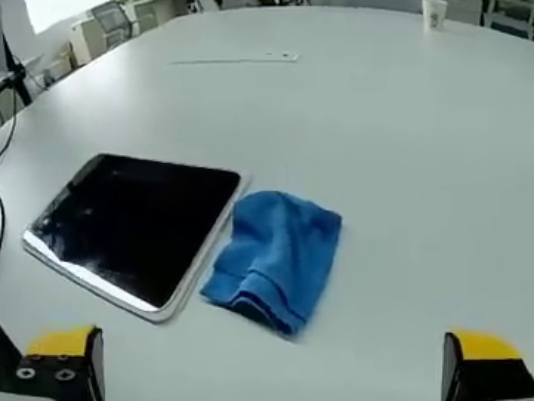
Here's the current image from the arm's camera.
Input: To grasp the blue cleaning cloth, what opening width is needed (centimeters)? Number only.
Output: 7.7
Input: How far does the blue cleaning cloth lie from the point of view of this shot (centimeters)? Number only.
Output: 19.3
